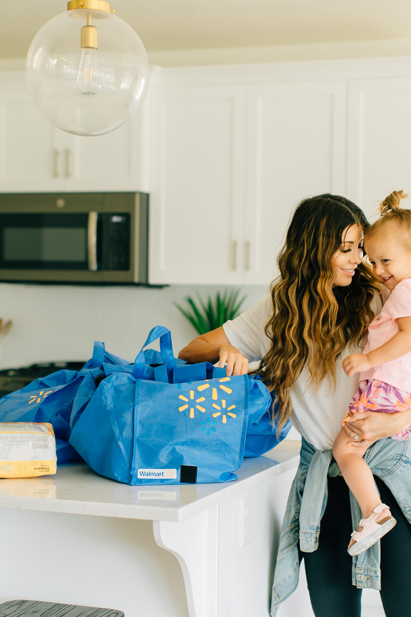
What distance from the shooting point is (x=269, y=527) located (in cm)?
182

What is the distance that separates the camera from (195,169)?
11.9 feet

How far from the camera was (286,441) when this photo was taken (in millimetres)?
2252

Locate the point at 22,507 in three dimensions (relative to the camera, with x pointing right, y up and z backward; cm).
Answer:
(-32, -35, -135)

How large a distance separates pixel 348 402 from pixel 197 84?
2283mm

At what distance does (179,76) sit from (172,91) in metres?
0.07

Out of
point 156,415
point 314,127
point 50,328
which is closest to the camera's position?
point 156,415

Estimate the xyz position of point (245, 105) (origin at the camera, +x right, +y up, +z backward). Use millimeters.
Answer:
(179, 911, -3540)

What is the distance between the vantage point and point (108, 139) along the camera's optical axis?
12.1 feet

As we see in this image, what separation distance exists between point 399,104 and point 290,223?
73.1 inches

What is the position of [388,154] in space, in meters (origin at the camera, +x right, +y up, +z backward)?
(0.79, 0.66, -3.38)

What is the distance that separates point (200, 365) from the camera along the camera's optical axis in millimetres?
1611

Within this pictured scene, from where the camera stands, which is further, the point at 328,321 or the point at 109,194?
the point at 109,194

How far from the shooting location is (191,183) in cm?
362

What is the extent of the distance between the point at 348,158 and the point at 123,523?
2244mm

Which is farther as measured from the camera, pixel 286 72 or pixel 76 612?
pixel 286 72

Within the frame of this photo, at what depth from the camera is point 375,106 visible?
3392 mm

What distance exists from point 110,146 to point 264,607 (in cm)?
247

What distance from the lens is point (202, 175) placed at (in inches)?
142

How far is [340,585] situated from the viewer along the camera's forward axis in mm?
1679

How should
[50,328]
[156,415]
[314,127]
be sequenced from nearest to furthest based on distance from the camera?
[156,415], [314,127], [50,328]

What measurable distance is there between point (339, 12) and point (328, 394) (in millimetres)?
2238
